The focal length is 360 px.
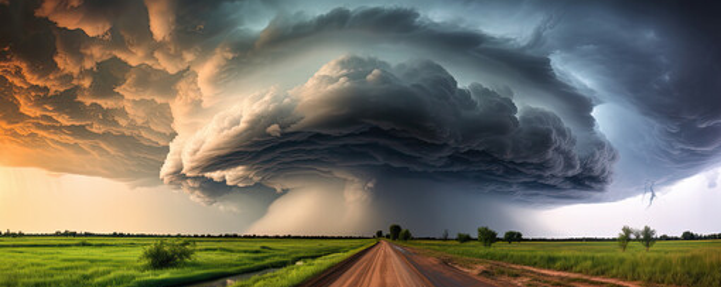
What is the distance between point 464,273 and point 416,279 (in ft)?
22.0

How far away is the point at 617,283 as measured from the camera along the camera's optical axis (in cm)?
1964

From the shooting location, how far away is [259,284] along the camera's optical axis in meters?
21.2

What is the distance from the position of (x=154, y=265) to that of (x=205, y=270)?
4.76 m

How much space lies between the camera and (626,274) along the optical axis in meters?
21.4

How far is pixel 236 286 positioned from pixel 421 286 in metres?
11.1

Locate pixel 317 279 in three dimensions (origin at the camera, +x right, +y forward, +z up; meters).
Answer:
(-2.75, 23.87, -8.91)

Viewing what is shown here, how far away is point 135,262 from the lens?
37.5 meters

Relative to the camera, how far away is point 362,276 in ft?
79.4

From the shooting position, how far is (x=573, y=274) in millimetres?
25049

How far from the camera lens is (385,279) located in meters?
21.9

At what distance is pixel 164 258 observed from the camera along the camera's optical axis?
34.8m

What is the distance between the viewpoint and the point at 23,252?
162 feet

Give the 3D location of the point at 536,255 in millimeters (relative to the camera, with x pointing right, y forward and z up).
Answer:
(18836, 37582, -11944)

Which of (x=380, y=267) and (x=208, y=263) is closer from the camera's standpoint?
(x=380, y=267)

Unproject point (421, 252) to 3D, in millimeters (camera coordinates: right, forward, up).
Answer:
(11435, 65890, -20037)

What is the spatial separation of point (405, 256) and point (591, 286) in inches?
1236

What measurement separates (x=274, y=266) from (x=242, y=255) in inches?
399

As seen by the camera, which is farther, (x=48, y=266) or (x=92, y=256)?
(x=92, y=256)

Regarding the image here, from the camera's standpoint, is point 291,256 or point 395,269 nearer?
point 395,269

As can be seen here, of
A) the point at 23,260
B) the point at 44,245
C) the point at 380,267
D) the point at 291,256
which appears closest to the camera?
the point at 380,267

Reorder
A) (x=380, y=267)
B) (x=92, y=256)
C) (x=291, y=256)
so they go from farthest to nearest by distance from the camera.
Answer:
(x=291, y=256) → (x=92, y=256) → (x=380, y=267)

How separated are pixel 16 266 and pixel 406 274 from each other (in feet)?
105
